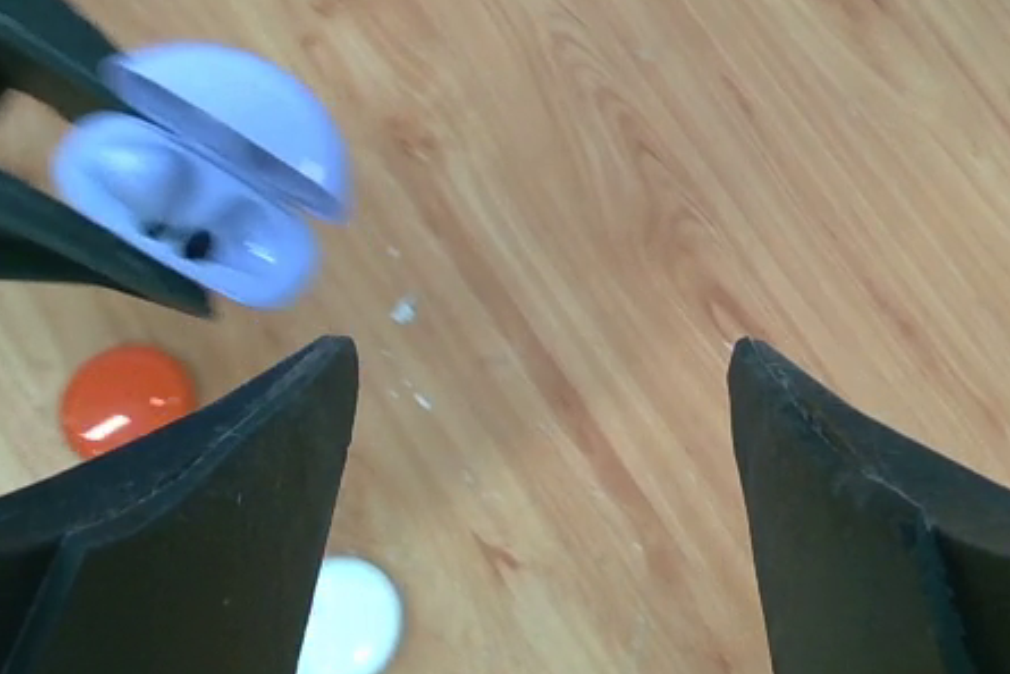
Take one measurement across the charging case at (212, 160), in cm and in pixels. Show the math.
True span ~ 4.2 cm
Edge pixels: (156, 260), (268, 63)
Span in the image = sqrt((268 - 156)**2 + (260 - 63)**2) = 227 px
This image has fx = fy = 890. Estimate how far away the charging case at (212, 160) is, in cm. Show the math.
Depth = focal length * true span / span in the image = 890 * 4.2 / 227 = 16.5 cm
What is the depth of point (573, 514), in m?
0.392
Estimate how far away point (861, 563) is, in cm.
8.2
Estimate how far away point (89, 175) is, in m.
0.158
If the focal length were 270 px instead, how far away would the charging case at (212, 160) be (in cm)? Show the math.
Depth = focal length * true span / span in the image = 270 * 4.2 / 227 = 5.0 cm
